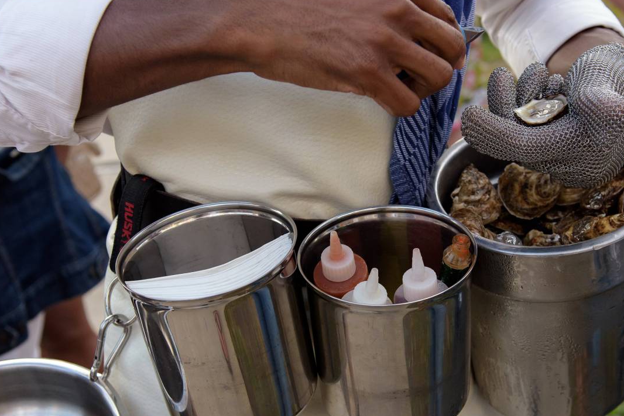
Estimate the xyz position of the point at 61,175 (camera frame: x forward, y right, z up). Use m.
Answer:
(2.47, -0.75, 0.10)

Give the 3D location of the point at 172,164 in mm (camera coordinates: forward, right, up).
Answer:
(1024, -173, 55)

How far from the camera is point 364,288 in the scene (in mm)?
897

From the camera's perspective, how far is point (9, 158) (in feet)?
7.20

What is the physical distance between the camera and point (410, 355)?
2.93ft

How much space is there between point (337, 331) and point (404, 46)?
32 centimetres

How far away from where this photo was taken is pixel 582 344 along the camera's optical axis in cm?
100

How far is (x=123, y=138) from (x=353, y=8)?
0.35 metres

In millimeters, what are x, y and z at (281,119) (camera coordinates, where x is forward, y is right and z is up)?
(1002, -37, 108)

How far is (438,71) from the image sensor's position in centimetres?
89

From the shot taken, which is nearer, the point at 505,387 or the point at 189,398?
the point at 189,398

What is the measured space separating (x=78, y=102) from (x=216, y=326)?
0.28 meters

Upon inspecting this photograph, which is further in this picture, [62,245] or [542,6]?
[62,245]

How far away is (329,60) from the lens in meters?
0.86

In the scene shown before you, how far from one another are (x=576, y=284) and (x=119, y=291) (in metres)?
0.59

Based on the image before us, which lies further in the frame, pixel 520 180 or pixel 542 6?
pixel 542 6

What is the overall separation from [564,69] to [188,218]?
0.63m

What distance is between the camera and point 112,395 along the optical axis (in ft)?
3.29

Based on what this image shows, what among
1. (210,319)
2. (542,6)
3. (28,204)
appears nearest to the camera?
(210,319)

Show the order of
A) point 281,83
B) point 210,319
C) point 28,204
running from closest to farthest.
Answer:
point 210,319 < point 281,83 < point 28,204

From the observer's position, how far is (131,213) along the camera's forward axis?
3.35 ft

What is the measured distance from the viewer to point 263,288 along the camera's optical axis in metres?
0.85

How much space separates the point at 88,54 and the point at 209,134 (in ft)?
0.64
